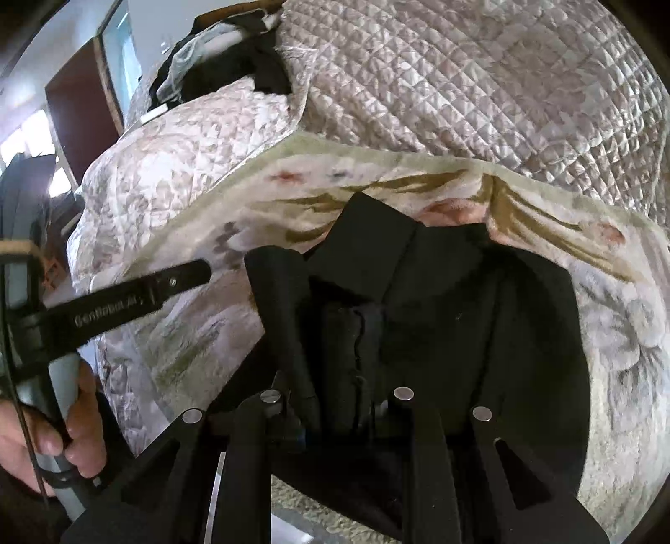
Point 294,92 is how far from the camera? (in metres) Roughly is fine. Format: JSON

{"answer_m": 0.44}

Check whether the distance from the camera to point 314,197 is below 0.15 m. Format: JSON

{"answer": false}

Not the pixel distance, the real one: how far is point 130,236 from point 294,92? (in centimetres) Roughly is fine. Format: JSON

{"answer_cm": 43}

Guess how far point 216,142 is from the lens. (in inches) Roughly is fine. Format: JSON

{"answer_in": 14}

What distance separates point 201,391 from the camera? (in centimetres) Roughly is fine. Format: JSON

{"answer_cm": 15}

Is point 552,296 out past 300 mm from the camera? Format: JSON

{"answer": false}

